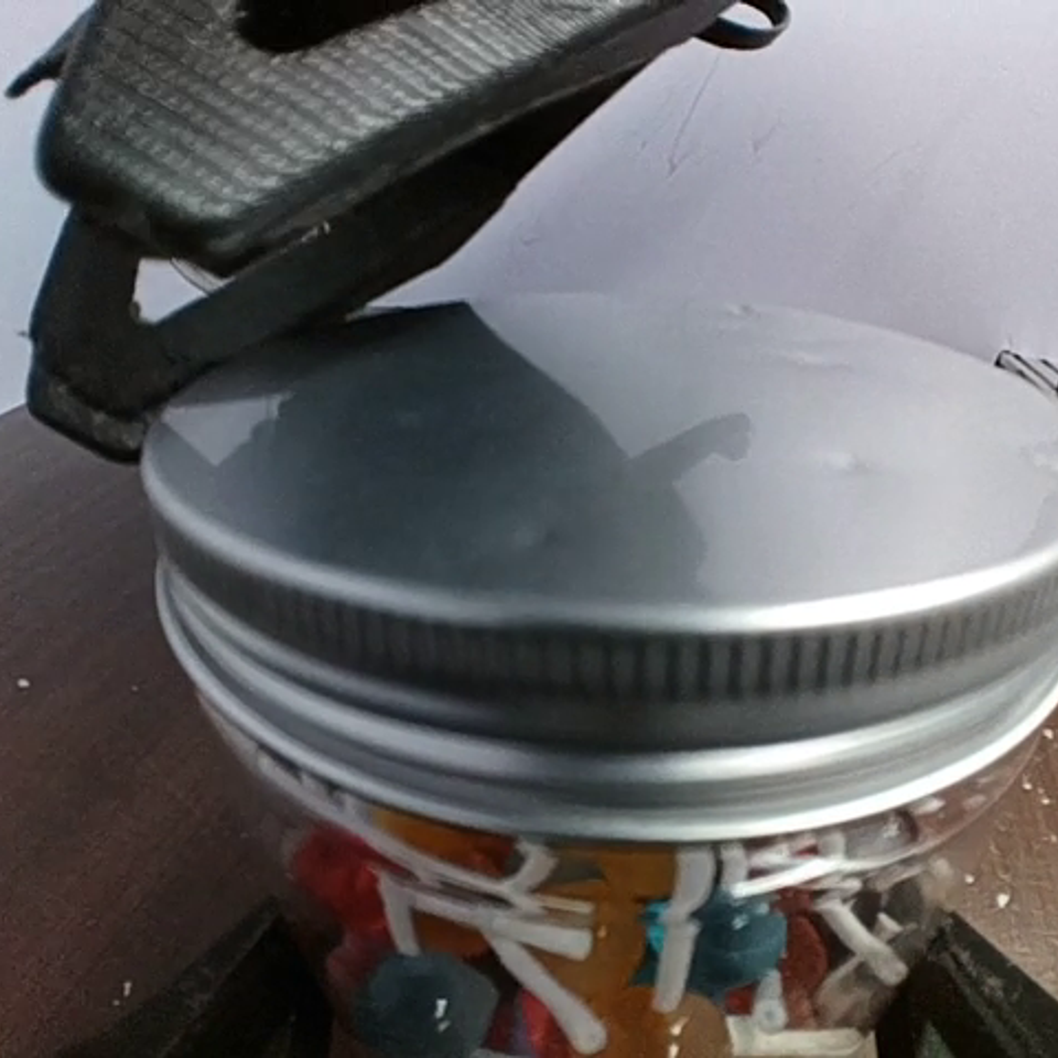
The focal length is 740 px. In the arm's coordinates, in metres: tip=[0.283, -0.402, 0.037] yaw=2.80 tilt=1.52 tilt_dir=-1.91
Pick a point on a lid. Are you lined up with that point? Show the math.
Lid: pixel (602, 671)
Where the gripper would land if lowered vertically: (597, 1026)
Gap right in the picture ~ -0.001 m
Gap up in the picture ~ -0.023 m, after correcting for the viewing angle (in raw pixels, the point is above the landing spot)
Picture right, in the arm's axes = (cos(yaw), sin(yaw)) = (cos(2.80), sin(2.80)) = (-0.942, 0.335)
Picture up, in the arm's axes = (-sin(yaw), cos(yaw)) = (-0.335, -0.942)
Move = gap right * picture right + gap up * picture up = -0.001 * (-0.942, 0.335) + (-0.023) * (-0.335, -0.942) = (0.009, 0.021) m
Goal = tip + move = (0.283, -0.402) + (0.009, 0.021) = (0.292, -0.381) m
Length of the move = sqrt(0.009**2 + 0.021**2) = 0.023 m
Lined up (within 0.02 m)? 0.023 >= 0.02, so no
